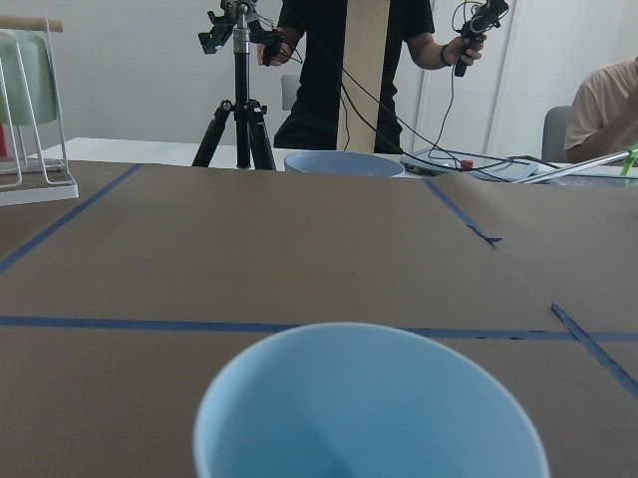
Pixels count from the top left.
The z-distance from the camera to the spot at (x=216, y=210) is 48.8 cm.
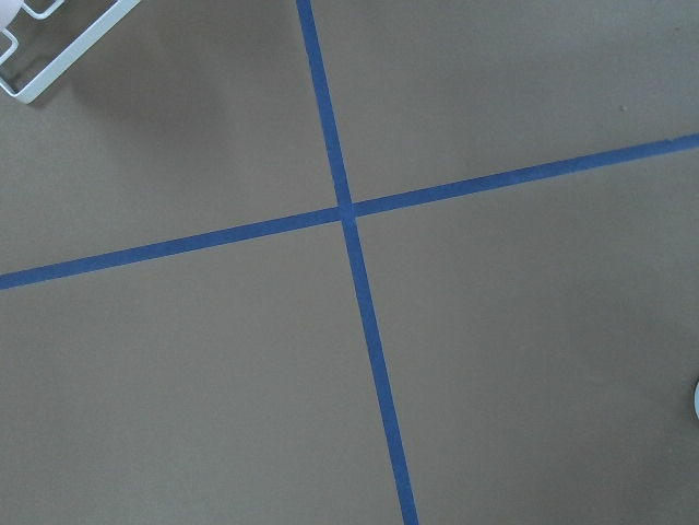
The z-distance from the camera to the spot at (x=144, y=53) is 35.6 cm.
